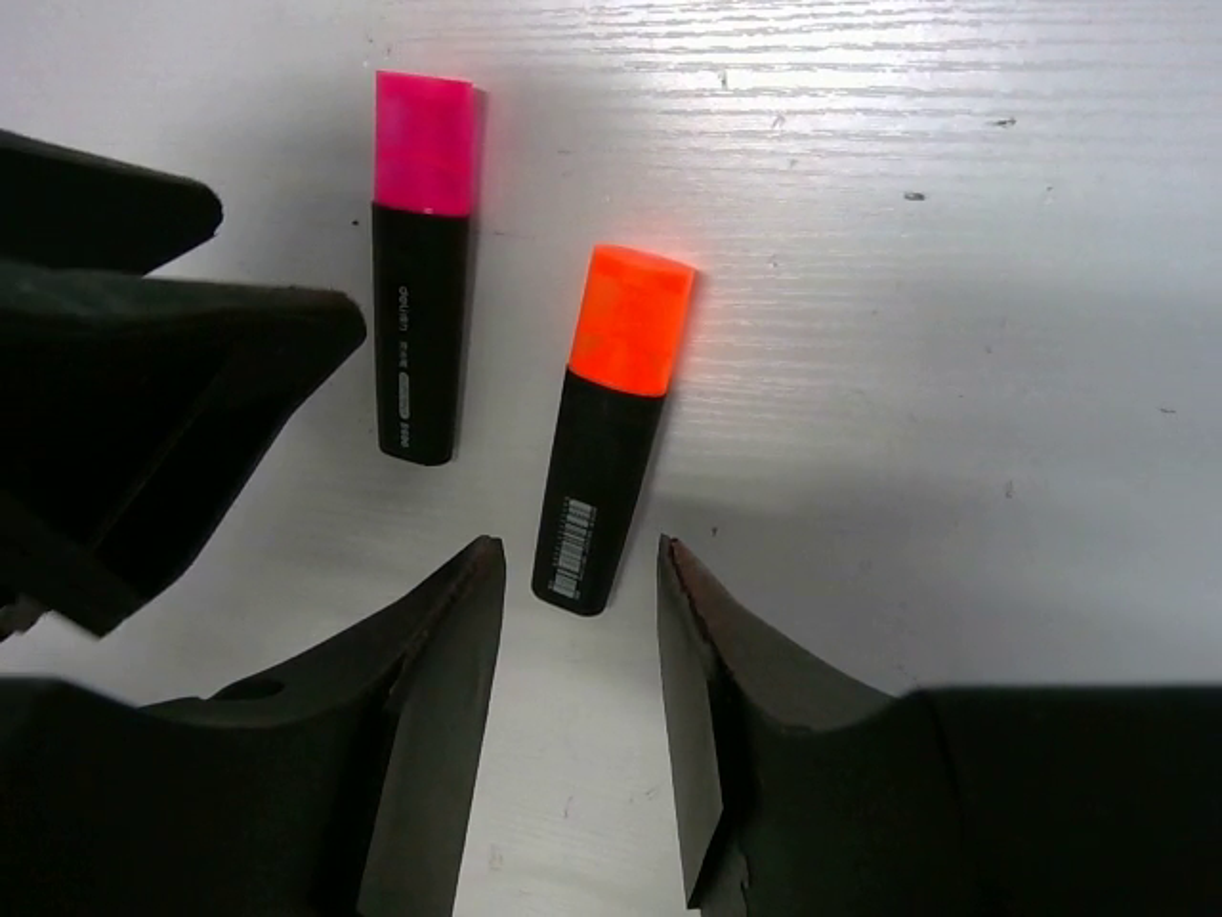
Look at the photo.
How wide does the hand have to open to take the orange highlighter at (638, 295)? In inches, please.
Best guess: 1.0 in.
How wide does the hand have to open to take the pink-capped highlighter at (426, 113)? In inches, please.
Best guess: 1.0 in.
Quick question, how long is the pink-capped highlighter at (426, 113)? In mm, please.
It measures roughly 104 mm.
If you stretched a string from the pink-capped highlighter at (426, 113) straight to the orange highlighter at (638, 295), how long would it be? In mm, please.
That's roughly 70 mm.
